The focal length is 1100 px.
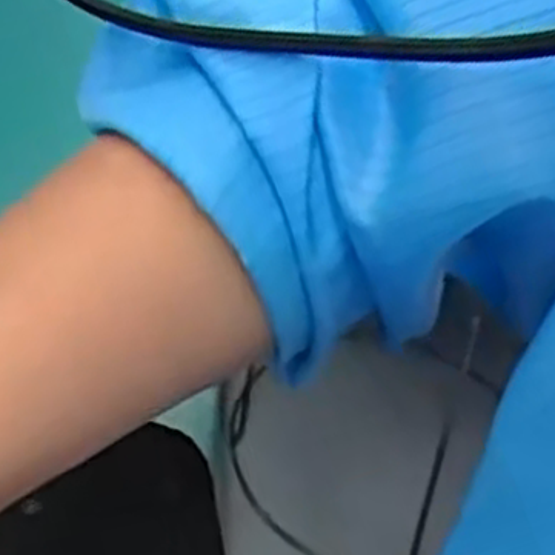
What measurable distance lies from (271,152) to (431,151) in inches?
1.56

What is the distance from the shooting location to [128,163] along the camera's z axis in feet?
0.92

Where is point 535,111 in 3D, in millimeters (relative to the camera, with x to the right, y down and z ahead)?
(58, -38, 253)

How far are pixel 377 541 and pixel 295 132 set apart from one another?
962 mm

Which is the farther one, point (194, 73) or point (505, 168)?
point (194, 73)

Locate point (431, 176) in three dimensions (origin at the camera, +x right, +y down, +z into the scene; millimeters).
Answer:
(36, -24, 260)

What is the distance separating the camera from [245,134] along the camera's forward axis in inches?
10.87

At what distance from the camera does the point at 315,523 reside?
1169 mm

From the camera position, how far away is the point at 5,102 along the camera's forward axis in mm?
558

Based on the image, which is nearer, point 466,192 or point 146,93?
point 466,192

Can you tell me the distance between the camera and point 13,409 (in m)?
0.25

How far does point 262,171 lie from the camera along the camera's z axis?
27.5 cm

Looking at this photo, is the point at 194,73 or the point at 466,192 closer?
the point at 466,192

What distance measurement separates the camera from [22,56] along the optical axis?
0.56 m

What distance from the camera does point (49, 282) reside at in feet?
0.84

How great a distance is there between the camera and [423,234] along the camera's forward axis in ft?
0.88

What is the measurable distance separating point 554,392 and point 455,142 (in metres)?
0.06

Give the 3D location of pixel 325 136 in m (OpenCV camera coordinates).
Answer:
(0.012, -0.035, 0.275)
